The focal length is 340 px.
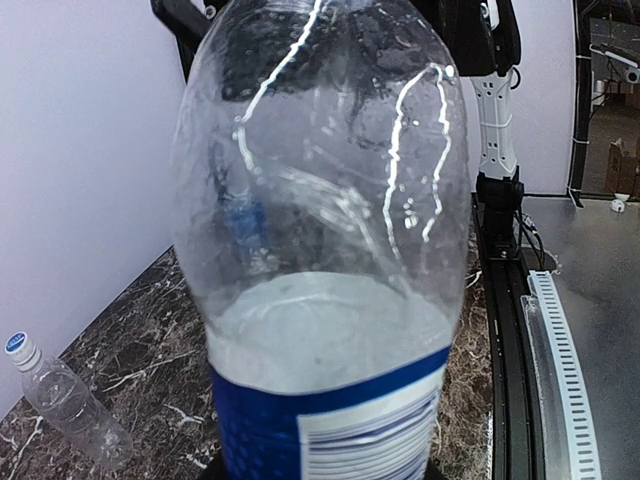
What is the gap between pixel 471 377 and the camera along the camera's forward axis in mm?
371

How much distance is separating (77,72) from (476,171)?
3.125ft

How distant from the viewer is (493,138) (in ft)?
1.576

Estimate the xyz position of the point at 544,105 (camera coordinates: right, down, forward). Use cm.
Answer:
(55.2, -32.2, 64.0)

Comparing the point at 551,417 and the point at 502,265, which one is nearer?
the point at 551,417

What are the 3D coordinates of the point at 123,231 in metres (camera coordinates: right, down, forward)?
(-0.430, -0.022, 0.704)

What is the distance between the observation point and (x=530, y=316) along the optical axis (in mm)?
425

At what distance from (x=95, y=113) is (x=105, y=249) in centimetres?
29.8

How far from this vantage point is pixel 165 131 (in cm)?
81.7

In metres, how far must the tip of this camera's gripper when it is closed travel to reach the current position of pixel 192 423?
0.367

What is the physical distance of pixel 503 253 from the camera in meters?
0.558

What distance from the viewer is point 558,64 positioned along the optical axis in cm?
57.7

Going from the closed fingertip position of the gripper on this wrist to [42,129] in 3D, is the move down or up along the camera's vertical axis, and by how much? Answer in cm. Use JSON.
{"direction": "up", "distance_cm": 26.5}

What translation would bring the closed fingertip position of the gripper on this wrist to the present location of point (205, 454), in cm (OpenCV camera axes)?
(-12.7, 19.5, 24.2)

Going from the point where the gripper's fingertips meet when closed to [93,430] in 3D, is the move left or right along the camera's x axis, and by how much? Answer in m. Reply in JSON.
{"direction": "left", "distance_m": 0.237}

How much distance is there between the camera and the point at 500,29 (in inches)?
13.79

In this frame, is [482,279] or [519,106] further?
[519,106]

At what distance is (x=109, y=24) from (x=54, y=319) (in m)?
0.654

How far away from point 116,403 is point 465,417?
468mm

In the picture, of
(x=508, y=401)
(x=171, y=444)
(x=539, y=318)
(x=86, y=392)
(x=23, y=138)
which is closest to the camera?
(x=86, y=392)

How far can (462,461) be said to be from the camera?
28.1 cm

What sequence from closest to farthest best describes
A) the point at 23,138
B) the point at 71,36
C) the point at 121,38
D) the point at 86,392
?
the point at 86,392
the point at 23,138
the point at 71,36
the point at 121,38

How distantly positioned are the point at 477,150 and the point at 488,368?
570 millimetres

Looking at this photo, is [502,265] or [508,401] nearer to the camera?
[508,401]

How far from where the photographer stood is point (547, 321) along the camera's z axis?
409 mm

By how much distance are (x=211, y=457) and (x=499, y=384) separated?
35.3 centimetres

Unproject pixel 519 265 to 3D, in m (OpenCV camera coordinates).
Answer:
(0.370, 0.043, 0.533)
